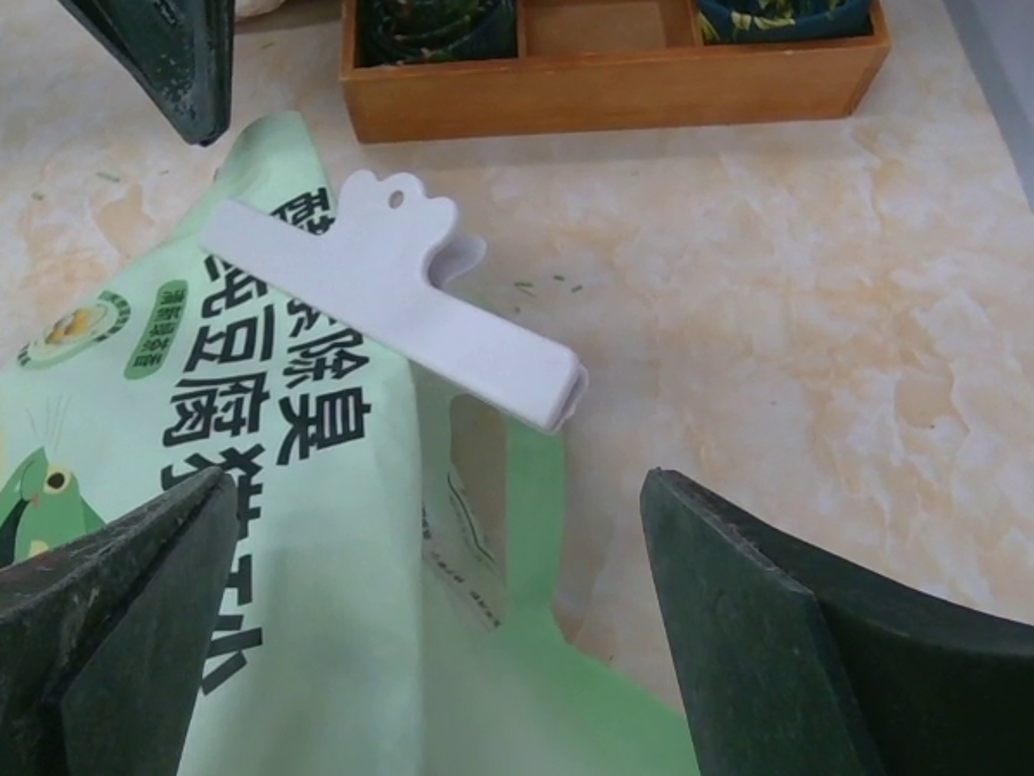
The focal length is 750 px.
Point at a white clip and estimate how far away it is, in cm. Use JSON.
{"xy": [363, 272], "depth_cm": 21.4}
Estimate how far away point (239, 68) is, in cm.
43.3
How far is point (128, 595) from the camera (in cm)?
10.1
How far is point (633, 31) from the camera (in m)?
0.418
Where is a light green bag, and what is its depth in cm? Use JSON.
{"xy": [400, 681], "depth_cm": 14.2}
